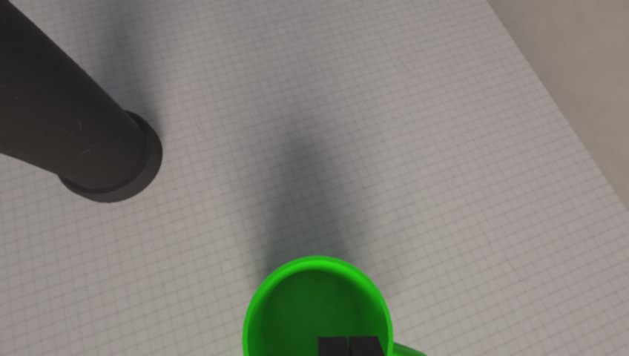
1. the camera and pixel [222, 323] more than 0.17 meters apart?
Yes
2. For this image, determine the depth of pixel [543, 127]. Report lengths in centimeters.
The camera is 37 centimeters from pixel [543, 127].
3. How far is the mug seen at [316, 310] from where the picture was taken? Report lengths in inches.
Roughly 11 inches from the viewpoint.
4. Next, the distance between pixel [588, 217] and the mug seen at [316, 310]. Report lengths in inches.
I get 11 inches.
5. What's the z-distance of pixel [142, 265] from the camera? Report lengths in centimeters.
I'd estimate 30 centimeters.
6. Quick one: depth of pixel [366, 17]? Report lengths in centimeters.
It's 40 centimeters away.
